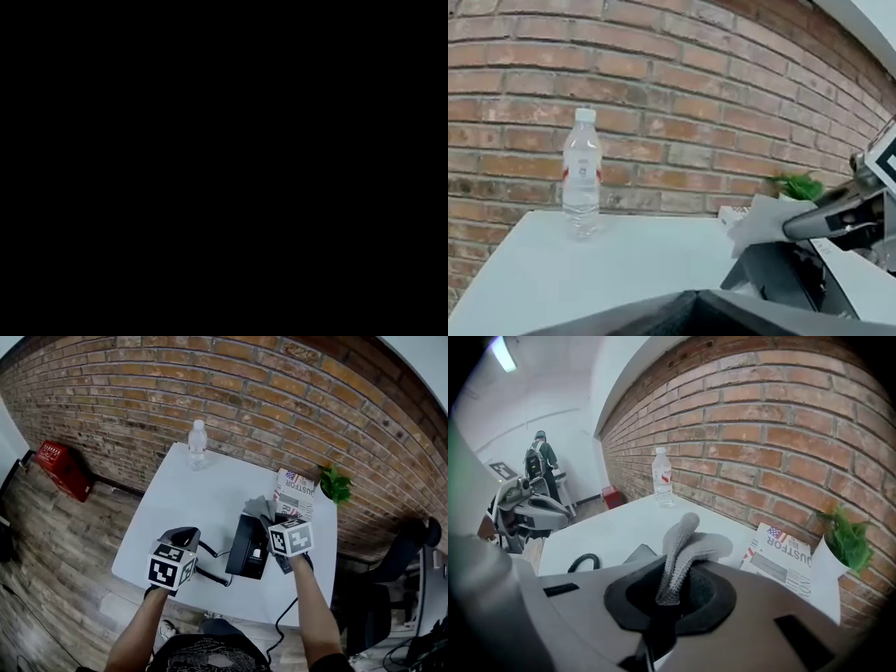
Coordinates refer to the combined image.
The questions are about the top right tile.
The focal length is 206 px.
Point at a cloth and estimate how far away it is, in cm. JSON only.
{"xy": [759, 226], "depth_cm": 27.5}
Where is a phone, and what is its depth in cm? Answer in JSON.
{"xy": [795, 268], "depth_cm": 23.0}
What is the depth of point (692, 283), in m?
0.31
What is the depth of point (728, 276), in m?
0.28
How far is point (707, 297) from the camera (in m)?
0.10
